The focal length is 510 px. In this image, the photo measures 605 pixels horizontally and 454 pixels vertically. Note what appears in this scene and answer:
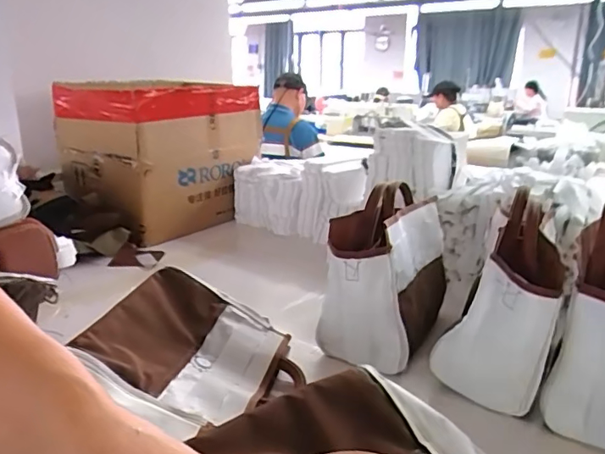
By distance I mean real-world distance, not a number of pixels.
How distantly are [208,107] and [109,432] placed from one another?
1112 millimetres

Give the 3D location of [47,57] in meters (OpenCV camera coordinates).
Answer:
(-0.599, -0.400, 1.191)

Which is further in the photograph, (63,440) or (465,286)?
(465,286)

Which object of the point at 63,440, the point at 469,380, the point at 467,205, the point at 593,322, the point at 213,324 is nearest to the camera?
the point at 63,440

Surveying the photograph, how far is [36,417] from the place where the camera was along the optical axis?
8.61 inches

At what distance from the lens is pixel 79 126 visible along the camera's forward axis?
113.6 cm

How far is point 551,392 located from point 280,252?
0.684 m

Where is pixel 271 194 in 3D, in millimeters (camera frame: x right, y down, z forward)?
(-73, -77, 1191)

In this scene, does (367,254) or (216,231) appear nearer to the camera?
(367,254)

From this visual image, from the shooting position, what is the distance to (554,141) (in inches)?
96.53

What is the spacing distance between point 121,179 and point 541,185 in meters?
0.832

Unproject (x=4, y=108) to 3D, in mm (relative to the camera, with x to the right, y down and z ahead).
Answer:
(-715, -284, 1215)

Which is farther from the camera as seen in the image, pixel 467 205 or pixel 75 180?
pixel 75 180

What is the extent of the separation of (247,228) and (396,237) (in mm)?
658

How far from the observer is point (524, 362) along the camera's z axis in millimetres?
560

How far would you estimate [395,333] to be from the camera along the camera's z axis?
63.3 centimetres

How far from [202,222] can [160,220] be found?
117 millimetres

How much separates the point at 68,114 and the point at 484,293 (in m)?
0.986

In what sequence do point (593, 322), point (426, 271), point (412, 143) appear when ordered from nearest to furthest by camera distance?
point (593, 322), point (426, 271), point (412, 143)

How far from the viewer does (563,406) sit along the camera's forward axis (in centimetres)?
54.4

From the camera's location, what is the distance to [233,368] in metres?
0.612

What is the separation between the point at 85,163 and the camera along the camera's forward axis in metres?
1.144

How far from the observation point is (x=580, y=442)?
540mm
